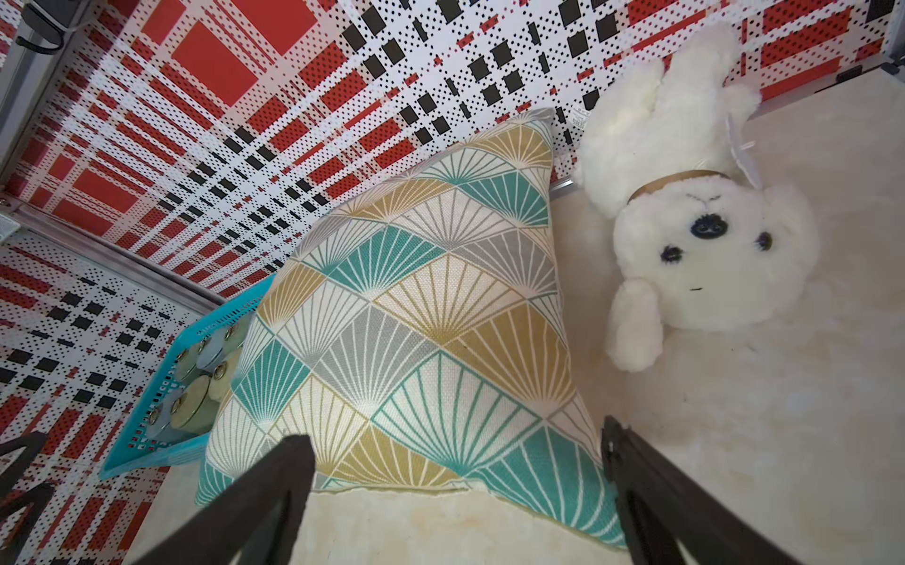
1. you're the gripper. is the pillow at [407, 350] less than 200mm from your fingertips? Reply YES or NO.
YES
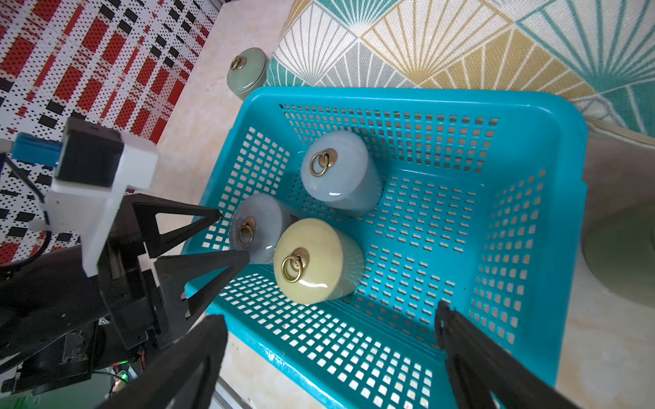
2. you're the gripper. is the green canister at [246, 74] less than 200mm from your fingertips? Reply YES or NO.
NO
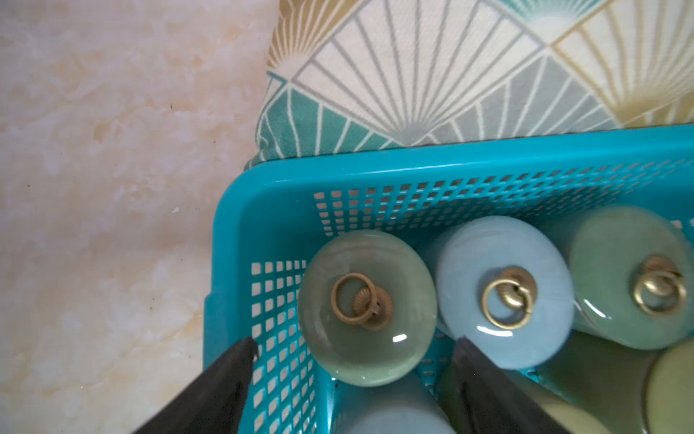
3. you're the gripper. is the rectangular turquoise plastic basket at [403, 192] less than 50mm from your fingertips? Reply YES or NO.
NO
